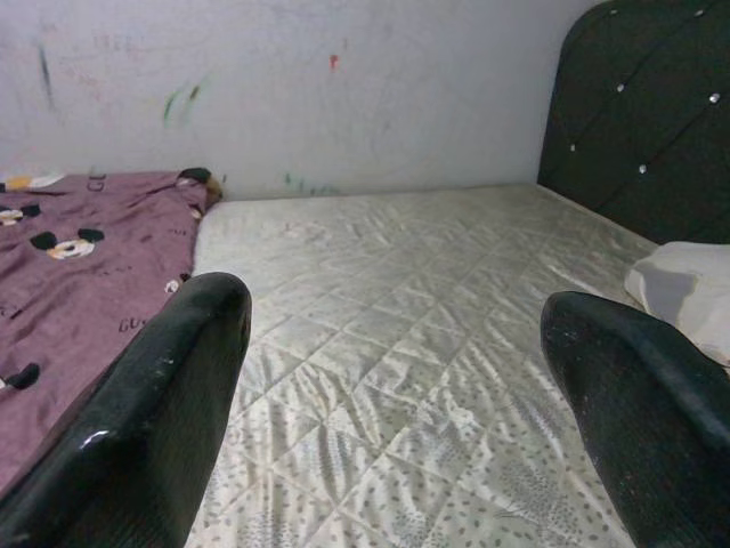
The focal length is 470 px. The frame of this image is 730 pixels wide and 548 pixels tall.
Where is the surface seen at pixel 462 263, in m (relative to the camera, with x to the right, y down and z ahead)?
(0.204, -0.023, 1.003)

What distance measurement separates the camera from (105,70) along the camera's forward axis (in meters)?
1.11

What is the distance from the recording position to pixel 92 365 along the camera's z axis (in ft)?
2.10

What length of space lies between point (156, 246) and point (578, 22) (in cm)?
127.1

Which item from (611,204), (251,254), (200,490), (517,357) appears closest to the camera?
(200,490)

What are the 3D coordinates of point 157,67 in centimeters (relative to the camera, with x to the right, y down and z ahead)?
(-51.7, -50.7, 113.6)

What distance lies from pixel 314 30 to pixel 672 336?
129.9 centimetres

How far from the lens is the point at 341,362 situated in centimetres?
69.9

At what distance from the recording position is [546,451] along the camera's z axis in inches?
22.04

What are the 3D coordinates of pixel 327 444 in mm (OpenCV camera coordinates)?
(-49, 207, 561)

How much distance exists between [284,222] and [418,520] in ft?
2.74

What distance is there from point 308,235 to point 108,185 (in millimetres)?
529

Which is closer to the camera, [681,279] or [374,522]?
[374,522]

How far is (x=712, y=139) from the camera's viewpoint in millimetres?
959

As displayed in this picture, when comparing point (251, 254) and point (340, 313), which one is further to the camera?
point (251, 254)

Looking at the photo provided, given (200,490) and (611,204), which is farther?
(611,204)

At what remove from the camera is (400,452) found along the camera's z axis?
55.3 cm

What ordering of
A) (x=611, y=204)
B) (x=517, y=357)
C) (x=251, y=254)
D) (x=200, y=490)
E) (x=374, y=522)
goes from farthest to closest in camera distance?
(x=611, y=204), (x=251, y=254), (x=517, y=357), (x=374, y=522), (x=200, y=490)

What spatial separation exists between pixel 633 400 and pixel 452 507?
0.48 metres

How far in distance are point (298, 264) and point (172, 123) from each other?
1.836 feet

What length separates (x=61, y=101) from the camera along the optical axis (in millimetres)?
1111

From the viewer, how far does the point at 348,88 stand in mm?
1267

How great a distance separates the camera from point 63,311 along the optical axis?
2.492 ft
